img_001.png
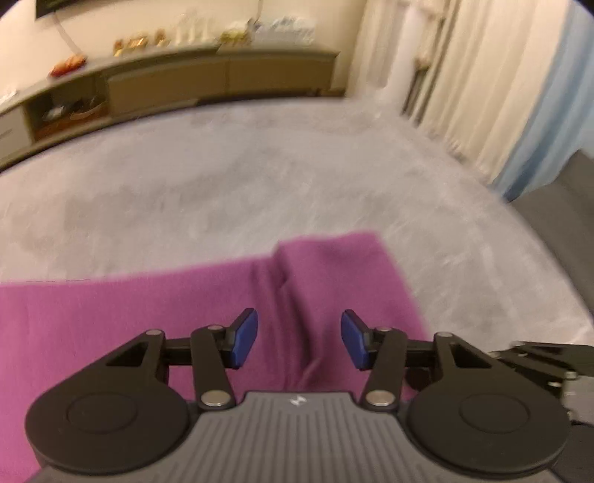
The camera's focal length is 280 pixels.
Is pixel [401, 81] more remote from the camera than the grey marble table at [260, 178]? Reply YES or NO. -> YES.
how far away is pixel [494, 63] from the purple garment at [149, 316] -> 169.4 centimeters.
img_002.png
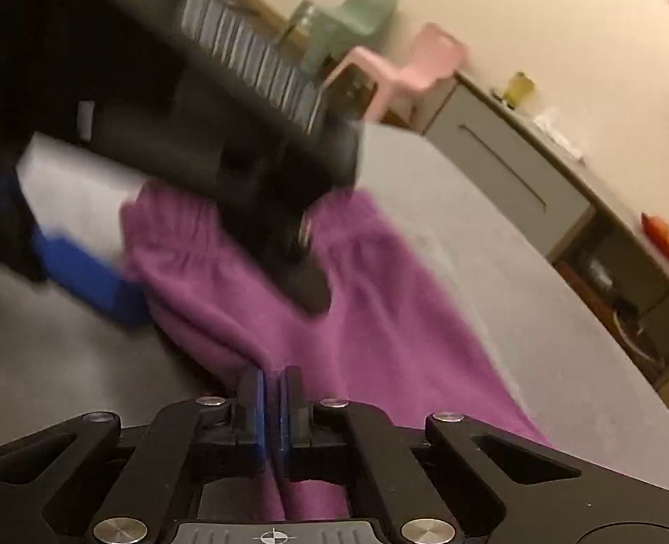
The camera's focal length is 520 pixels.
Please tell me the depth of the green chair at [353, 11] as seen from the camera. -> 213.5 centimeters.
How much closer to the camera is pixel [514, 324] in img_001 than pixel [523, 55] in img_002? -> 154.9 centimeters.
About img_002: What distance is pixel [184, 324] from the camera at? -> 18.7 centimeters.
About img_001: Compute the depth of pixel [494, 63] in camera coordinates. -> 90.7 centimeters.
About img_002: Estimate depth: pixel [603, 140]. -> 159.4 centimeters.
